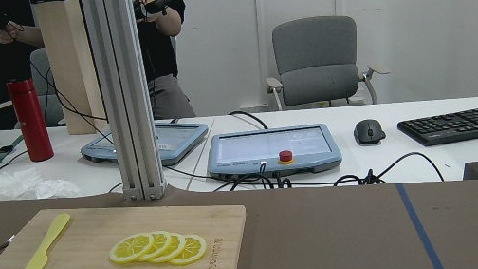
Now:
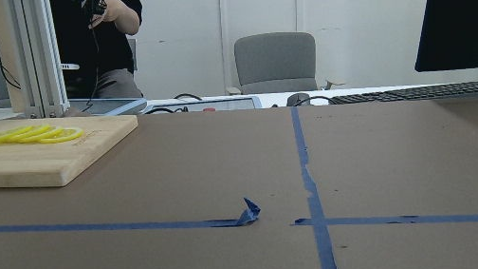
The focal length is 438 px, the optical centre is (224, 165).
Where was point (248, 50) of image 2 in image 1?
[286, 37]
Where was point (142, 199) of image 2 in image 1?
out of view
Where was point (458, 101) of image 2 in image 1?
out of view
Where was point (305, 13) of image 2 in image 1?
out of view
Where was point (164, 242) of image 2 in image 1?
out of view
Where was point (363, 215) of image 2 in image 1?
out of view
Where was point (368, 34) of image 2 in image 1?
[411, 14]
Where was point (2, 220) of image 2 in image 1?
out of view
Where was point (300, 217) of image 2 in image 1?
out of view
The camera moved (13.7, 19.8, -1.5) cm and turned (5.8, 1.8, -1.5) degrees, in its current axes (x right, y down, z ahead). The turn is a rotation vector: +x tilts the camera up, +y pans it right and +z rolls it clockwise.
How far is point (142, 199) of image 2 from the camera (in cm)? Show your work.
Match in image 1: out of view, so can't triangulate
Estimated depth ≈ 39.3 cm
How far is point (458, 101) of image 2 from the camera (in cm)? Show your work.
Match in image 1: out of view, so can't triangulate
Estimated depth ≈ 65.7 cm
